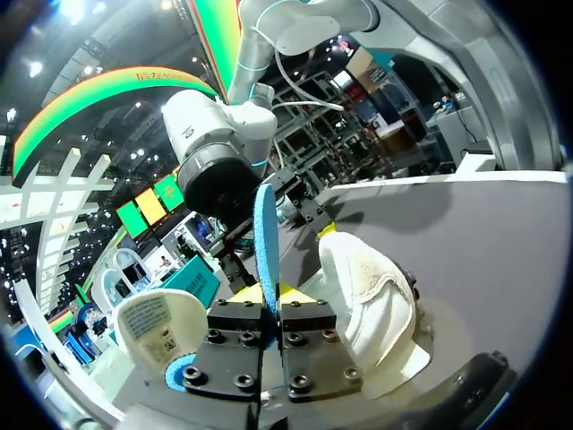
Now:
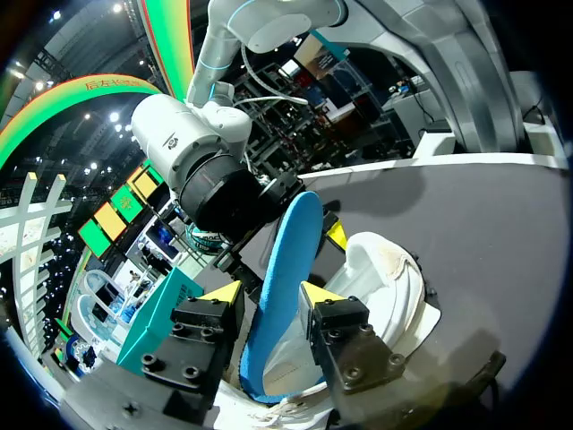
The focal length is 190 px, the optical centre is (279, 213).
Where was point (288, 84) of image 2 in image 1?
[338, 94]
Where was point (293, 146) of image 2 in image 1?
[338, 158]
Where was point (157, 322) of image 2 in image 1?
hidden
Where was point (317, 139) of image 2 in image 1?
[364, 153]
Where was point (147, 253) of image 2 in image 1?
[182, 242]
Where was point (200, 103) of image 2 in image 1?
[239, 102]
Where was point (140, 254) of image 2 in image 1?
[175, 243]
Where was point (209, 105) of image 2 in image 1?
[246, 104]
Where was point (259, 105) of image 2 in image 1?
[307, 112]
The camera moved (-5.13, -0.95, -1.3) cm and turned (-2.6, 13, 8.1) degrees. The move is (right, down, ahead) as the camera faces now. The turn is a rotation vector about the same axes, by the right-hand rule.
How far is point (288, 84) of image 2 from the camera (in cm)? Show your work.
Same point in image 1: (338, 94)
Lens distortion: too large to triangulate
Depth ≈ 221.3 cm
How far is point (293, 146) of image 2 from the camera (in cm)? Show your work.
Same point in image 1: (338, 158)
Lens distortion: small
Corrected for the turn = (338, 158) rotated by (2.6, -13, -8.1) degrees = (285, 146)
Parallax in x = 285 − 293 = -8 px, too small to triangulate
Depth ≈ 244.3 cm
